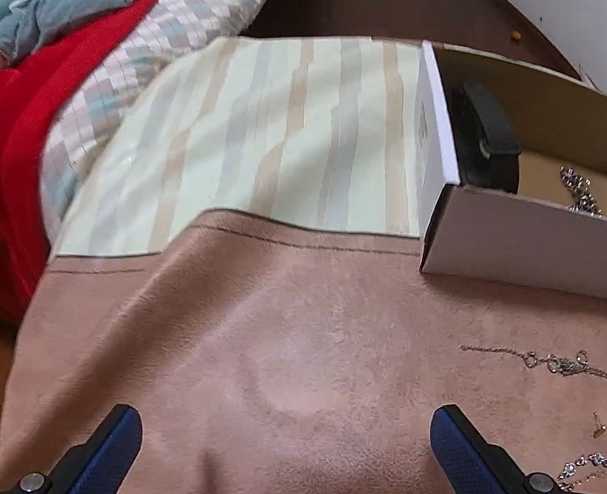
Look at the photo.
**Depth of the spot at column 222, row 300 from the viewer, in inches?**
6.9 inches

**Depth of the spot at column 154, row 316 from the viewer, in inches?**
6.4 inches

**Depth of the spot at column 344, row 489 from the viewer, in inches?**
5.1 inches

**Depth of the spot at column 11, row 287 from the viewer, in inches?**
13.2 inches

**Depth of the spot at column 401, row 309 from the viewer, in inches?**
6.7 inches

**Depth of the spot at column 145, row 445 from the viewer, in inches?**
5.7 inches

